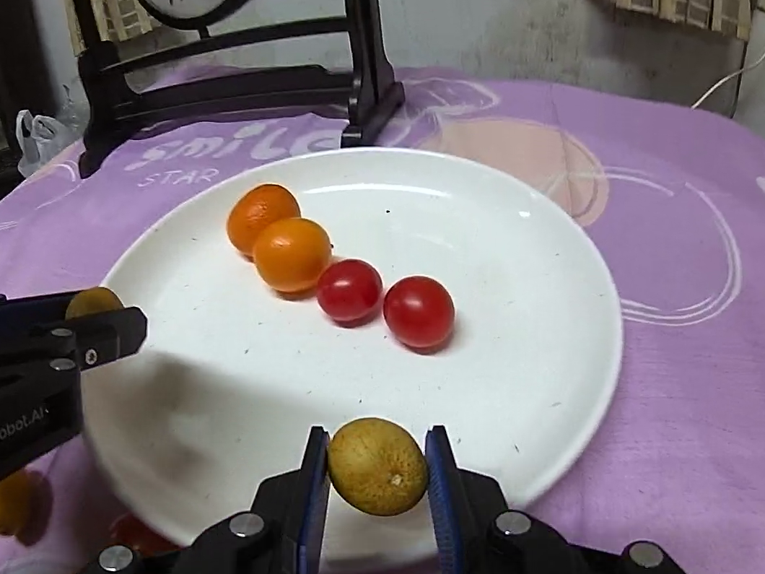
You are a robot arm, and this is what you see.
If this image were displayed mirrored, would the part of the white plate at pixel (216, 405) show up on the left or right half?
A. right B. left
A. right
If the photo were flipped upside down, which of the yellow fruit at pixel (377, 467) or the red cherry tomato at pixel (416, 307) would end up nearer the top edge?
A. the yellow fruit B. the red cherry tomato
A. the yellow fruit
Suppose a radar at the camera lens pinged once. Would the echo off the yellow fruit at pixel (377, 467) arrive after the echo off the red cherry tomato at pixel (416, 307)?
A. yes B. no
B. no
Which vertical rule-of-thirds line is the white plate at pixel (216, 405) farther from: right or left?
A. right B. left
A. right
